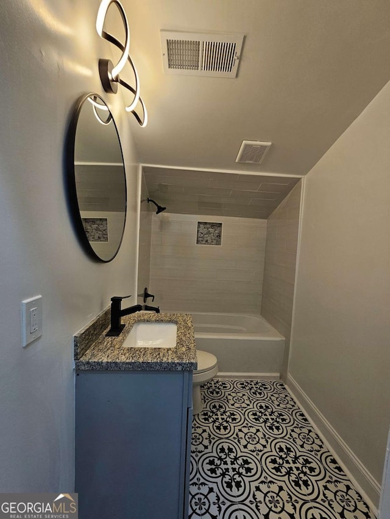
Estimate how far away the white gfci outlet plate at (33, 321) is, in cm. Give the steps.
Edge pixels: (31, 297), (31, 343)
Physical span ≈ 12.7 cm
Apparent span = 343 − 297 = 46 px
Focal length ≈ 220 px
Depth = focal length × physical span / apparent span = 220 × 12.7 / 46 = 60.7 cm
